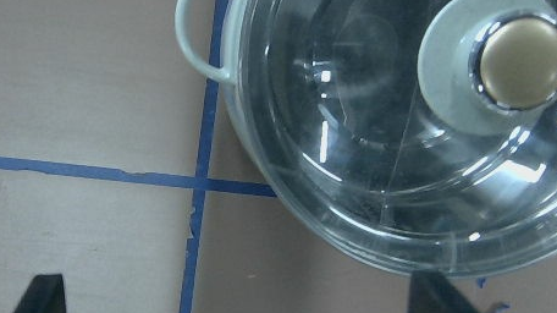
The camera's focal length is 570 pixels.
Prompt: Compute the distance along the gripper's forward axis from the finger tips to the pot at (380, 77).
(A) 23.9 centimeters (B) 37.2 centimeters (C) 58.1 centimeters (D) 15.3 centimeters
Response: A

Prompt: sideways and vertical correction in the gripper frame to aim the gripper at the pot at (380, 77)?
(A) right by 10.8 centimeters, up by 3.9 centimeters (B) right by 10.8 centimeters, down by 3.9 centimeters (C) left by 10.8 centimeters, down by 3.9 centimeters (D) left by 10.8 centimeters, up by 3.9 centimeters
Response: A

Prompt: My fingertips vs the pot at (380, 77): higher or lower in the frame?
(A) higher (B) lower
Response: B

